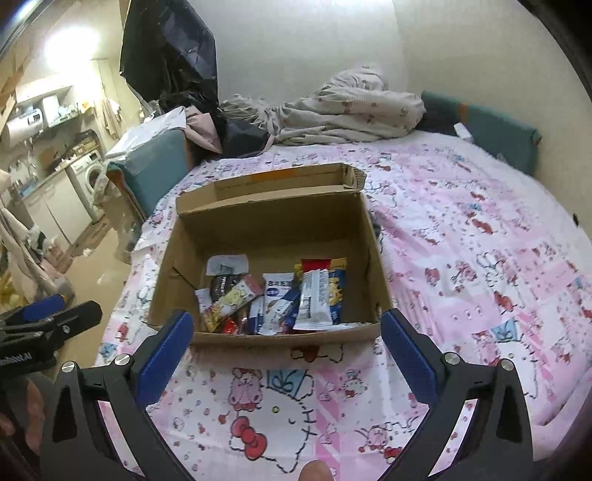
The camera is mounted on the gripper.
What distance is the point at (x=231, y=300) from the camera at, in m? Tell me briefly. 0.308 metres or so.
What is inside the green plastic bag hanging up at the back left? The plastic bag at the back left is black, not green, and I can't see what is inside it.
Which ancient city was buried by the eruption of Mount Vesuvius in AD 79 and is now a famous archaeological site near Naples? Pompeii was buried by that eruption.
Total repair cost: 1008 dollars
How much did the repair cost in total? 1008 dollars
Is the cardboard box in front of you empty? No, it has several packets and other small items in it.
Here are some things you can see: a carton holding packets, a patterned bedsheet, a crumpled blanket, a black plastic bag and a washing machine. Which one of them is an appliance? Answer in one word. Washer
